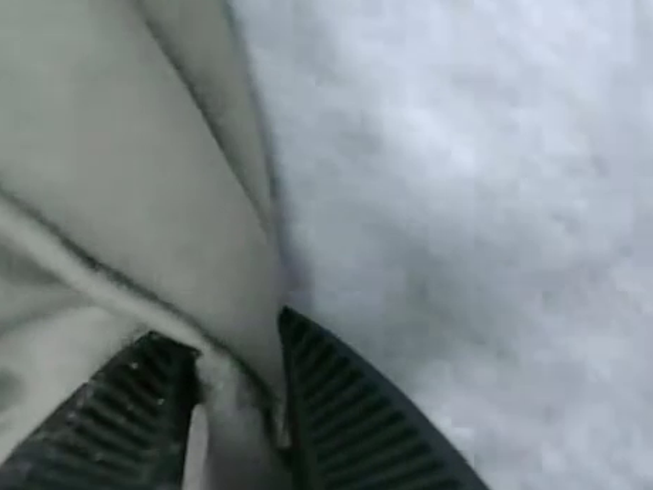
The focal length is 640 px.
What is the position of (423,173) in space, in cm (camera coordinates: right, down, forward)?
(1.8, -1.3, 12.2)

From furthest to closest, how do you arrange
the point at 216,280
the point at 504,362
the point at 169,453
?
1. the point at 504,362
2. the point at 216,280
3. the point at 169,453

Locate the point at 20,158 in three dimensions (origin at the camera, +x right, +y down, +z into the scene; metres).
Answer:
(-0.052, -0.015, 0.108)

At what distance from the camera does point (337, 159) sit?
120 millimetres

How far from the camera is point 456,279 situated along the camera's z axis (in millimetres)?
132

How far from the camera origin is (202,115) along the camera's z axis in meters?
0.108

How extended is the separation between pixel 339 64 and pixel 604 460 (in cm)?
11.2

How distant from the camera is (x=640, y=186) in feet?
0.405

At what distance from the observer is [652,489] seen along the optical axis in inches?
6.35

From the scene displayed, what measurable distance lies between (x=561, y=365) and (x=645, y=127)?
0.175ft

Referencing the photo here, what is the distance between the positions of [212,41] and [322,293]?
0.055 metres

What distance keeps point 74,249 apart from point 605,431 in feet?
0.402

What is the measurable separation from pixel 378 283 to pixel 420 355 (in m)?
0.021

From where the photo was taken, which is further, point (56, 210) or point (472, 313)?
point (472, 313)

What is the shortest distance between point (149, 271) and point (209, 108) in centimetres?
3.2

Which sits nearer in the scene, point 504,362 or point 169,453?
point 169,453

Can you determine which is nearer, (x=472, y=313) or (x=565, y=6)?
(x=565, y=6)

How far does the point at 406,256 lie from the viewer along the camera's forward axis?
13.0cm

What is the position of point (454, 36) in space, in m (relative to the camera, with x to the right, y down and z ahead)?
(0.021, -0.035, 0.110)

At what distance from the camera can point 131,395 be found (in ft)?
0.336

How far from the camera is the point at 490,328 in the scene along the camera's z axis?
0.454 ft

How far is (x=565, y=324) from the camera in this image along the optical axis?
13.8 cm

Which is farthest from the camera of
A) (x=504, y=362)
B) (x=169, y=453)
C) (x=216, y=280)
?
(x=504, y=362)
